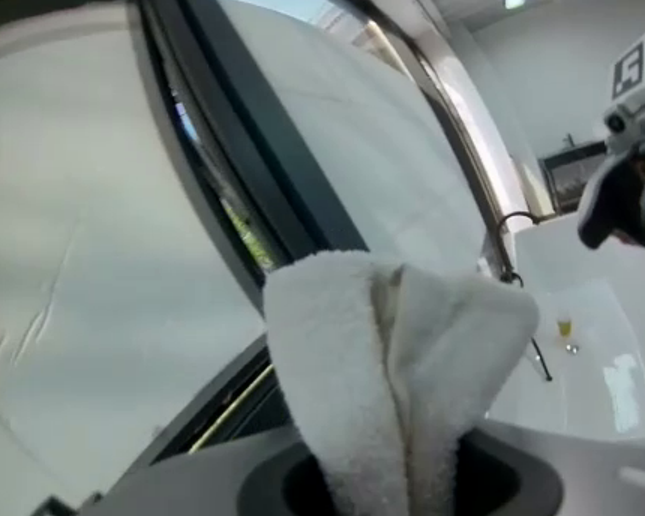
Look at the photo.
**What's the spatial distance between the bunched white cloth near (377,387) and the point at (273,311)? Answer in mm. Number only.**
45

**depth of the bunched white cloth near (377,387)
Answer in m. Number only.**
0.062

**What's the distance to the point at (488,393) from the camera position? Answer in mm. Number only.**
55

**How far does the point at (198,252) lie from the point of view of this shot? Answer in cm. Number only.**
31.7

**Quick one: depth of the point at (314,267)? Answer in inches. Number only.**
3.4

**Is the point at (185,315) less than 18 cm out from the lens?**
no

